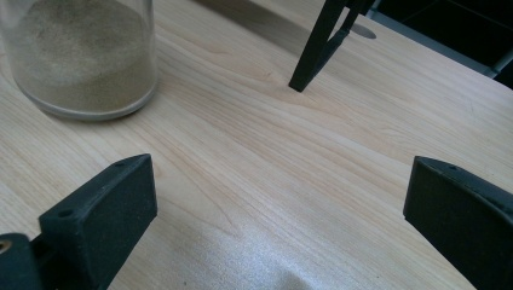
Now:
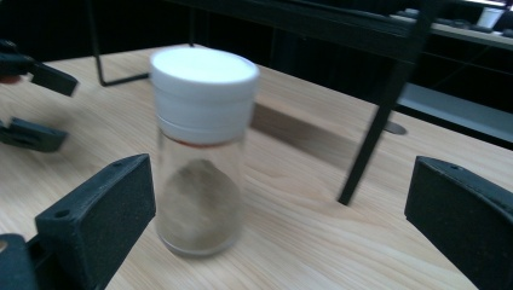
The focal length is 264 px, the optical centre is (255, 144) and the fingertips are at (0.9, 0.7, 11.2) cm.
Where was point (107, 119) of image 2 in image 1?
out of view
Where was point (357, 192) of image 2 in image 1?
[312, 80]
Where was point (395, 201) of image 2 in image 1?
[353, 95]
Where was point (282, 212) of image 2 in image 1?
[218, 88]
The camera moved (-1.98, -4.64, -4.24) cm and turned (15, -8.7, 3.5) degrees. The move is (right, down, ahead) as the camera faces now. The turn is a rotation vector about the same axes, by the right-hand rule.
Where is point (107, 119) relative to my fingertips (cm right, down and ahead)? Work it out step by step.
Same point in image 1: out of view, so can't triangulate
Depth by eye ≈ 30.0 cm
Right of the camera ≈ -17.1 cm
Down from the camera ≈ -3.0 cm
From the fingertips = (right, down, depth) - fingertips = (-17.1, -3.0, 30.0) - (0.9, 0.7, 11.2) = (-18.0, -3.7, 18.8) cm
Between the fingers? no
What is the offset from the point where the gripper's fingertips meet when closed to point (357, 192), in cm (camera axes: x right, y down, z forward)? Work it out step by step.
Same point in image 1: (312, 80)
Lens distortion: small
Without the rotation = (312, 80) rotated by (-15, 8.7, -3.5) degrees = (351, 145)
Parallax in y = 145 - 192 = -47 px
Pixels from centre = 145 - 144 = 1 px
Depth = (focal length × move down - pixels from centre × move ahead) / parallax = (264 × (-4.64) - 1 × (-4.24)) / (-47) = (-1224.96 - (-4.24)) / (-47) = -1220.72 / (-47) = 26.0 cm
Right of the camera = (x - centre x) × depth / focal length = (357 - 255) × 26.0 / 264 = 10.0 cm
Down from the camera = (y - centre y) × depth / focal length = (192 - 144) × 26.0 / 264 = 4.7 cm
From the fingertips = (right, down, depth) - fingertips = (10.0, 4.7, 26.0) - (0.9, 0.7, 11.2) = (9.1, 4.0, 14.8) cm
Between the fingers? no
